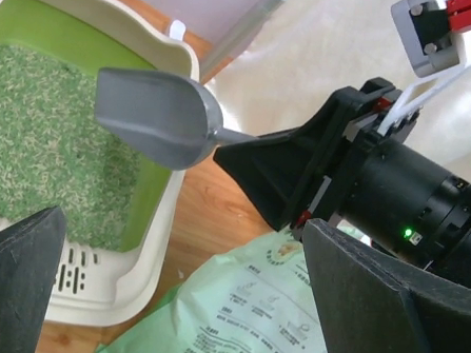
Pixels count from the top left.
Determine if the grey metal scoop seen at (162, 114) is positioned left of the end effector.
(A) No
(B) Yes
(B)

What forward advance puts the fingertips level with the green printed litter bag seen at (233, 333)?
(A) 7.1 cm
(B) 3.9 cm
(A)

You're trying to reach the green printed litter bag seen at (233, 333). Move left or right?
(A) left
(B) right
(B)

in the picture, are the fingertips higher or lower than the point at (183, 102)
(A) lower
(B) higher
(A)

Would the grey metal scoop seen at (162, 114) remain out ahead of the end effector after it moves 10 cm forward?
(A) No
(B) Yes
(B)

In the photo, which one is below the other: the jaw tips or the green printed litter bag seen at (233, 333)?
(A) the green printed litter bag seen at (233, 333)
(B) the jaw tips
(A)

